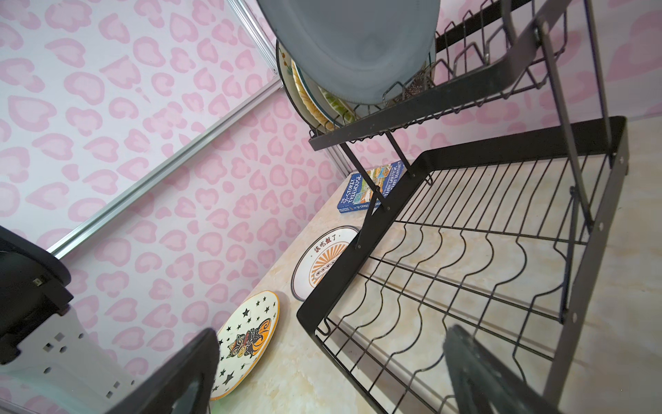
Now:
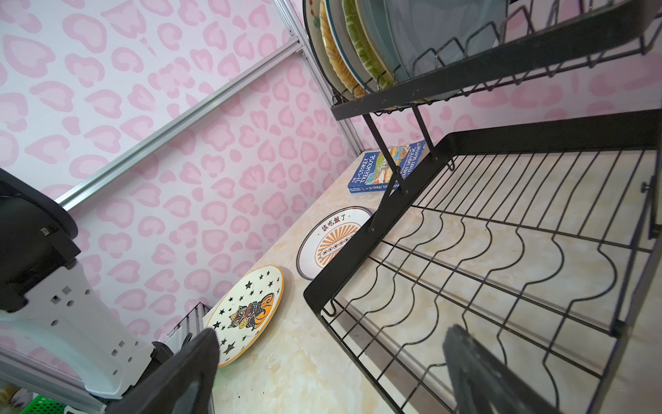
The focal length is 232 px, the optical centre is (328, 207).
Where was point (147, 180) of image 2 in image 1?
[143, 218]
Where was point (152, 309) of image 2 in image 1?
[150, 346]
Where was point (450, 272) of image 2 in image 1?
[431, 281]
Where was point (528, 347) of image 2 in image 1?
[500, 343]
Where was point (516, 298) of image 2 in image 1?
[488, 299]
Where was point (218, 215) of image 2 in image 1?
[213, 246]
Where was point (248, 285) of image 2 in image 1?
[245, 312]
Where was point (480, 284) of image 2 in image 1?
[457, 289]
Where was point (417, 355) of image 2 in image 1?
[404, 362]
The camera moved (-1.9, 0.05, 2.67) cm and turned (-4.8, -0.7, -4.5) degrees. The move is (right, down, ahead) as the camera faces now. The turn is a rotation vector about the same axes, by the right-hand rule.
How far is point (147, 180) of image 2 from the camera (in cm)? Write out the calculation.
Same point in image 1: (143, 218)
Lens distortion: small
Corrected for the turn = (143, 218) rotated by (4.8, 0.7, 4.5) degrees = (148, 184)
Disparity in y = 184 - 180 = 4 px, too small to triangulate
Depth ≈ 60.3 cm
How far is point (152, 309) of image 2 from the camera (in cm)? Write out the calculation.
Same point in image 1: (150, 346)
Lens distortion: small, but non-square pixels can throw off triangulation
Depth ≈ 64.5 cm
